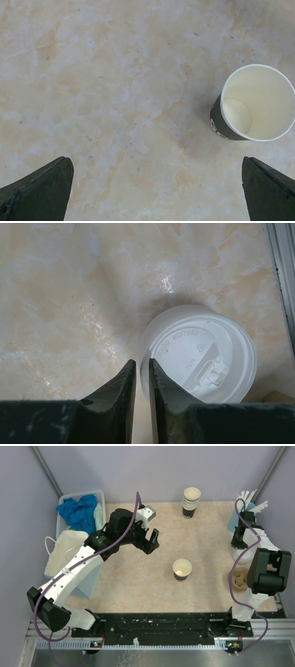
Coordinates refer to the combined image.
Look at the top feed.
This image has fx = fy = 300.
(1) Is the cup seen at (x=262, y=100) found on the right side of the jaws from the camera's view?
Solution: Yes
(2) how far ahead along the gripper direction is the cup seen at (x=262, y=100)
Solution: 20.0 centimeters
